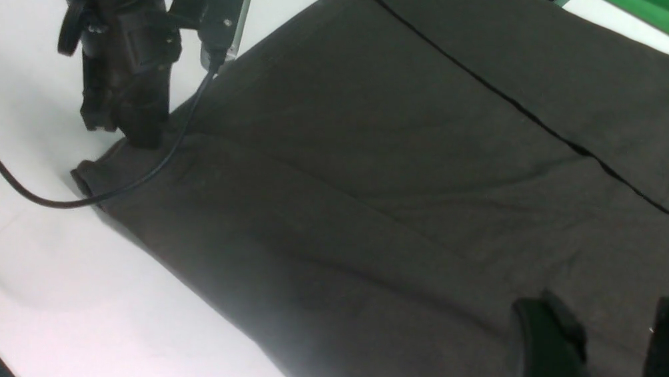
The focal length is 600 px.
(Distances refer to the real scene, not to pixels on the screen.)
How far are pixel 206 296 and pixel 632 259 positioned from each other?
1.117 ft

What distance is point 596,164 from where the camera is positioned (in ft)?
1.76

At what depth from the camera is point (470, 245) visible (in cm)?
48.6

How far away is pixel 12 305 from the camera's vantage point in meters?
0.46

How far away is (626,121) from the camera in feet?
1.86

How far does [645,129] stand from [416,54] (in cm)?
23.6

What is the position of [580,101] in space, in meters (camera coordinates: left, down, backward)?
(-0.243, -0.087, -0.584)

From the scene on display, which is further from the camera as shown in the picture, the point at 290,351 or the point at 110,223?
the point at 110,223

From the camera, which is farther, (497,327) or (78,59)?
(78,59)

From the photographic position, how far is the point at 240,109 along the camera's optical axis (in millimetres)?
575

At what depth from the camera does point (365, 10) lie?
66.4 cm

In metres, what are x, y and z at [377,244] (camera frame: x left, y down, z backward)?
(-0.035, 0.045, -0.484)

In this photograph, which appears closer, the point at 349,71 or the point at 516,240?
the point at 516,240

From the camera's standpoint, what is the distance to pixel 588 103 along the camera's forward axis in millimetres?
581

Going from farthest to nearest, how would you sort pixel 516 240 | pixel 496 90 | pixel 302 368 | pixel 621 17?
pixel 621 17, pixel 496 90, pixel 516 240, pixel 302 368

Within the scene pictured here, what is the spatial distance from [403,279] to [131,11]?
0.27 metres

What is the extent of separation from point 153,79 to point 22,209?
0.16 m

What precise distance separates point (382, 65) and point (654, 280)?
1.052 ft

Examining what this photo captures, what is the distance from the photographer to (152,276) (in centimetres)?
47.0

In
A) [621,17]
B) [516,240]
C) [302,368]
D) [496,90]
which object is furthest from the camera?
[621,17]

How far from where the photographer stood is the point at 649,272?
18.71 inches

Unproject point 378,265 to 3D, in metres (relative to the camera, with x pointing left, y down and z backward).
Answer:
(-0.035, 0.060, -0.474)

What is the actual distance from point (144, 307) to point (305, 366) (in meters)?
0.13
